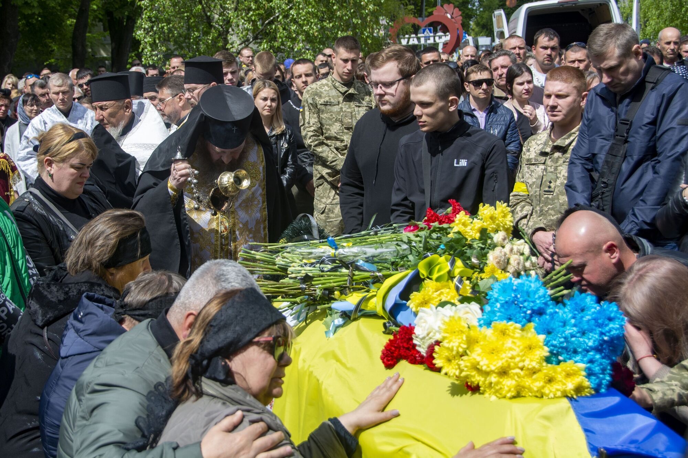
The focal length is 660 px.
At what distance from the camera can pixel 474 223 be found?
2990 mm

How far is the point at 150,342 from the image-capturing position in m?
2.37

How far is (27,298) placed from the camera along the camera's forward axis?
3232mm

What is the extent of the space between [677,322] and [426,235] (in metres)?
1.11

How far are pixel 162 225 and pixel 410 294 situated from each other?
2.08 metres

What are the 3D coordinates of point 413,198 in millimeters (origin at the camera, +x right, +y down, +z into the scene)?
(435, -193, 4102)

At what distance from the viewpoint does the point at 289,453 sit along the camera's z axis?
201cm

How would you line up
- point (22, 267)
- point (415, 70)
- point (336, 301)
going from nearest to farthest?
point (336, 301) → point (22, 267) → point (415, 70)

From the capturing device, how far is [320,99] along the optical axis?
245 inches

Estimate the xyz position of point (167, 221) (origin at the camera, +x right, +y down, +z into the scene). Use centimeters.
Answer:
(-114, -5, 422)

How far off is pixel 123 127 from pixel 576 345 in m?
5.61

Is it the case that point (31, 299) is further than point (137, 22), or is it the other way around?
point (137, 22)

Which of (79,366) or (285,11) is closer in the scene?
(79,366)

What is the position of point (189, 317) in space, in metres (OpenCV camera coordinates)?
(-0.54, 0.31, 2.28)

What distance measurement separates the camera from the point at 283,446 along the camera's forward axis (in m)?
2.01

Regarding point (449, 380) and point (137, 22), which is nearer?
point (449, 380)

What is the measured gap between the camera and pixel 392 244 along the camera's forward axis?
325 cm

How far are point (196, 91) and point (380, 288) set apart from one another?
13.1 feet

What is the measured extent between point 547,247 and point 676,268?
2.41 ft

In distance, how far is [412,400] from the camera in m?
2.44

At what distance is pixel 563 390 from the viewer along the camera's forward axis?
2072 mm

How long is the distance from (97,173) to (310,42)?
1125cm

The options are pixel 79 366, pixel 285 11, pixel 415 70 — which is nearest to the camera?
pixel 79 366
